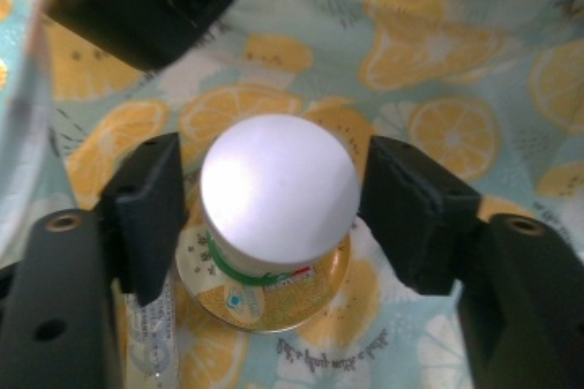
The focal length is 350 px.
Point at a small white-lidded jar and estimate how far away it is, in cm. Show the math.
Pixel: (279, 182)
Endpoints: (203, 211), (357, 178)
Apparent span = sqrt((357 - 203)**2 + (211 - 178)**2) = 157 px
Actual span ~ 4.0 cm
Depth = focal length * actual span / apparent span = 350 * 4.0 / 157 = 8.9 cm
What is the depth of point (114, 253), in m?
0.079
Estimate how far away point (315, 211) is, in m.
0.087
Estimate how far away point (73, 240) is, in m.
0.070
